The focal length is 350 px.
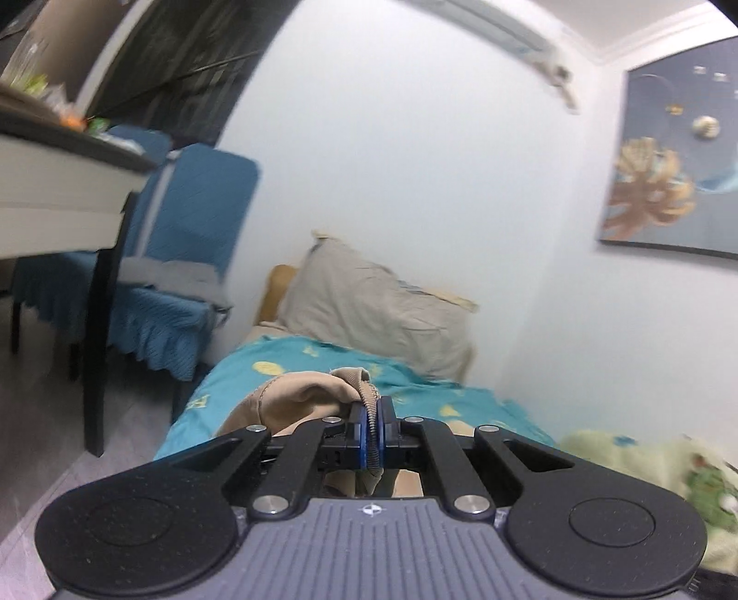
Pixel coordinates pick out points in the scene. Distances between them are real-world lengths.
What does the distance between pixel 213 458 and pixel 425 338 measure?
109.6cm

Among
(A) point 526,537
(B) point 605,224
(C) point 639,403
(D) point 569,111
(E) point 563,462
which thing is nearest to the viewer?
(A) point 526,537

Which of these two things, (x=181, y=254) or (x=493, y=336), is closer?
(x=181, y=254)

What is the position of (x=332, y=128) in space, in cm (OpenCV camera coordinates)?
(-15.3, -74.3, 117.2)

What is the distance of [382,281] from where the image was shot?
1.168 m

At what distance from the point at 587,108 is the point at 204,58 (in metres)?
1.889

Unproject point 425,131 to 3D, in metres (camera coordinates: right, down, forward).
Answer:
(0.210, -0.756, 1.213)

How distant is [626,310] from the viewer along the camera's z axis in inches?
36.22

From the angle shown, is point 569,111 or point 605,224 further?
point 569,111

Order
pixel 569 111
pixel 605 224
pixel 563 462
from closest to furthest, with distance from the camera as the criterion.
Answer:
pixel 563 462, pixel 605 224, pixel 569 111

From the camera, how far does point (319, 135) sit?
3.845 feet

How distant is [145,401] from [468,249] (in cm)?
134.6

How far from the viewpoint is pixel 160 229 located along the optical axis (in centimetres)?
109.3

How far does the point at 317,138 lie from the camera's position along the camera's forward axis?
1.174 metres

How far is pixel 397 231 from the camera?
4.196 feet

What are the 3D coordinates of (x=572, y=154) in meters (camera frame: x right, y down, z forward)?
(0.956, -0.793, 1.298)

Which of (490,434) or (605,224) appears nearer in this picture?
(490,434)

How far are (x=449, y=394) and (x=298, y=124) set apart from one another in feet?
3.714

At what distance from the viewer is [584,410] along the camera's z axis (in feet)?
3.224

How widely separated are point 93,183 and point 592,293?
1.478 metres

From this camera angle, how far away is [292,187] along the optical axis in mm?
1204

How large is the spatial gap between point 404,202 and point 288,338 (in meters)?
0.703

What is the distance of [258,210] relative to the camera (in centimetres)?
120.7
